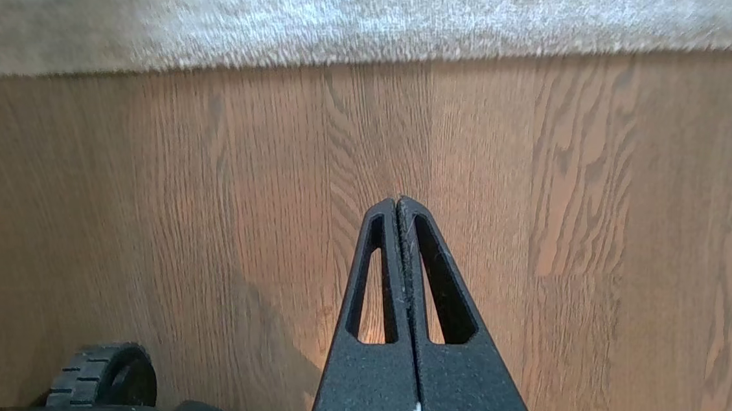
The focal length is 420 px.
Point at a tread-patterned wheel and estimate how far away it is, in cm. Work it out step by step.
Position in the image: (106, 378)
Edge pixels: (59, 374), (155, 374)
Span in the image = 155 - 59 = 96 px
Actual span ≈ 11.0 cm
Depth = focal length · actual span / span in the image = 420 · 11.0 / 96 = 48.1 cm
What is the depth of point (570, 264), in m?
0.525
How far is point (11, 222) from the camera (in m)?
0.534
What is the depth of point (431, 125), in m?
0.498
